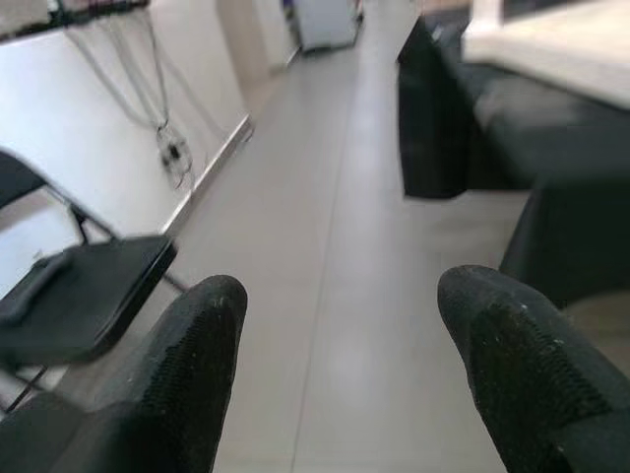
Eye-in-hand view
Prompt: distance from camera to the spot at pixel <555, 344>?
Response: about 6.5 centimetres

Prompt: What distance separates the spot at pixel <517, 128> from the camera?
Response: about 38.9 centimetres

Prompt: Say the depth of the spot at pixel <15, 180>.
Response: about 93.9 centimetres

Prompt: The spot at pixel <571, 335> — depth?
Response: about 6.6 centimetres

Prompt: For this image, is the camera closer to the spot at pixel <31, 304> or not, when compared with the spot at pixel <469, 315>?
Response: no

